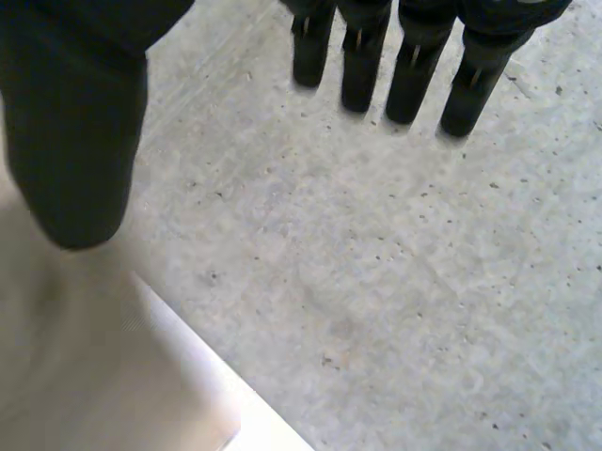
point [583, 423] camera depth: 0.509 m.
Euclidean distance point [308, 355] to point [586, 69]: 0.545 m.
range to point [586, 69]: 0.493 m.
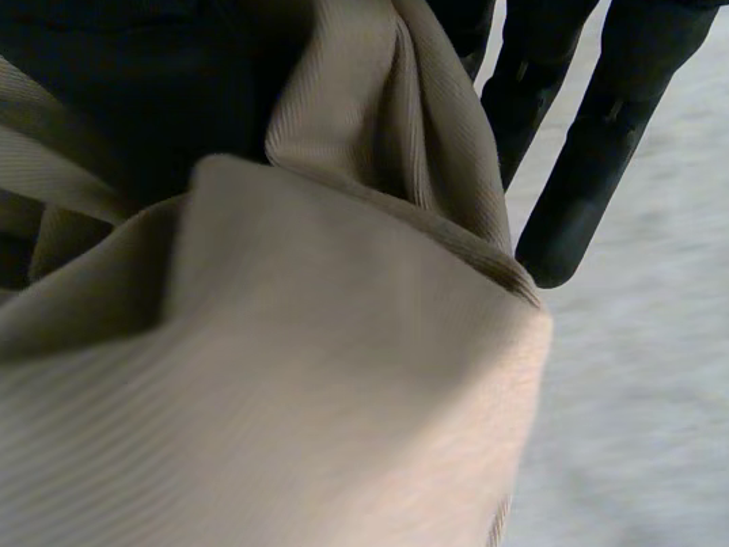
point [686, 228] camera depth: 0.522 m.
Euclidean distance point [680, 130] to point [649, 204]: 0.086 m.
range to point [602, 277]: 0.535 m.
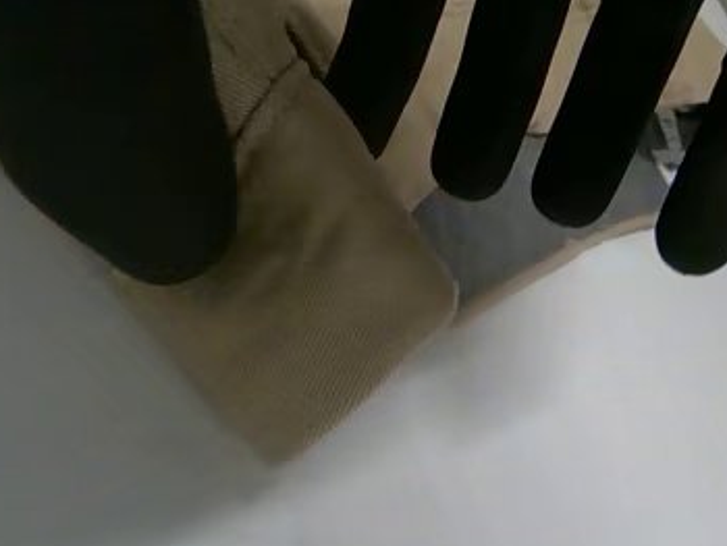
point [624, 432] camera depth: 0.219 m.
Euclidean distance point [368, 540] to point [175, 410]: 0.042 m.
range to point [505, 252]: 0.215 m.
